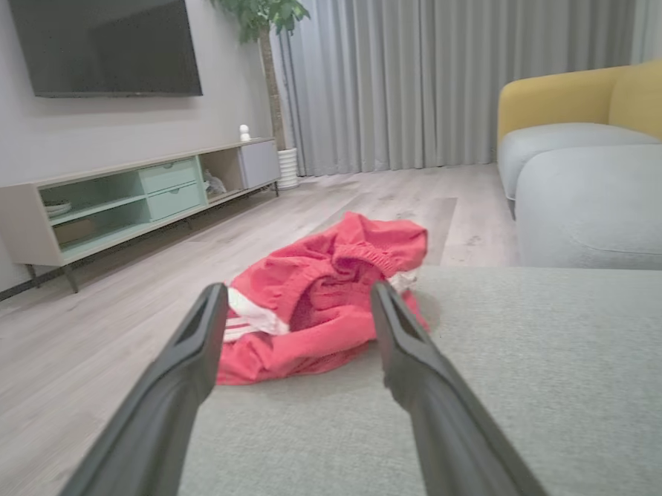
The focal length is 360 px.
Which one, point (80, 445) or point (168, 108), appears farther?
point (168, 108)

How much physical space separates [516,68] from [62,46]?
3286 mm

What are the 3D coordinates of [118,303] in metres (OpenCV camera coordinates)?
(-0.858, 0.223, 1.383)

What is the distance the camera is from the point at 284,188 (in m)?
3.46

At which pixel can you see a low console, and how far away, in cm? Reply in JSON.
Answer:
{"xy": [44, 227], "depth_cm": 137.3}

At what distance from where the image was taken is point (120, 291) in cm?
150.3

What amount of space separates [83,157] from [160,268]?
78.5 centimetres

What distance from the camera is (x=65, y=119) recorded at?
5.783ft

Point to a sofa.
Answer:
(565, 141)

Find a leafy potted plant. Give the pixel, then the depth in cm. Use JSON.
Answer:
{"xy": [259, 3], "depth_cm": 281.2}

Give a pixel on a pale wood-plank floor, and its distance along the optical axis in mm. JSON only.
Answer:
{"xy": [8, 352], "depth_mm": 1088}

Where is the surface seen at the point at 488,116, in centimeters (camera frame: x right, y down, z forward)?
(138.8, -116.7, 338.6)

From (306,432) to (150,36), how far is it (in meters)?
2.58

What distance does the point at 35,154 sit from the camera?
64.29 inches

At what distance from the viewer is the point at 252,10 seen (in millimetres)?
2824

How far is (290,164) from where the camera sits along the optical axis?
3.38 meters

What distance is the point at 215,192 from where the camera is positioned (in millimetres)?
2600

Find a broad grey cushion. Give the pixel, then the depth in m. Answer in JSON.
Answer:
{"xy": [565, 398], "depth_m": 0.247}

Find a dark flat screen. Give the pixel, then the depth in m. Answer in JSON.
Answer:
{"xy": [104, 38], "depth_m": 1.847}

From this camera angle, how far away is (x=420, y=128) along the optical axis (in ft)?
11.79

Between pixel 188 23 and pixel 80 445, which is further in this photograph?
pixel 188 23

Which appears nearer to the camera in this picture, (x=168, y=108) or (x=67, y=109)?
(x=67, y=109)

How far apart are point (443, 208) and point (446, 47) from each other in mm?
1933
